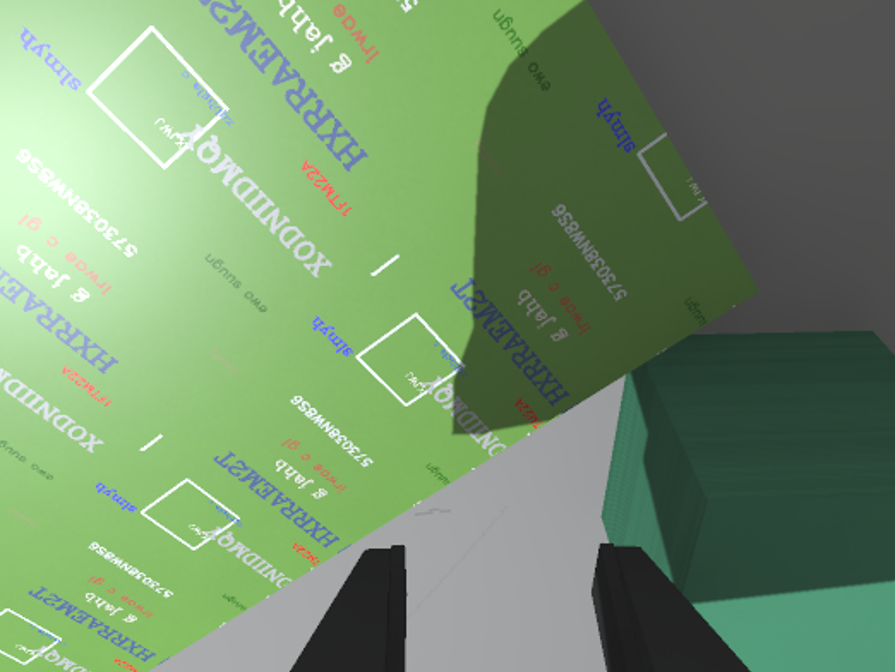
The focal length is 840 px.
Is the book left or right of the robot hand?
left

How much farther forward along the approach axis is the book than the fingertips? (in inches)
roughly 1.1 inches

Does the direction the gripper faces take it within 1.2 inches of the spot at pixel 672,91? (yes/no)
no

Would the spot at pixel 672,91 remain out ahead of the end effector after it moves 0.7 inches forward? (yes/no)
yes

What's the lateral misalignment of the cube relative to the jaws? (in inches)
1.5 inches right

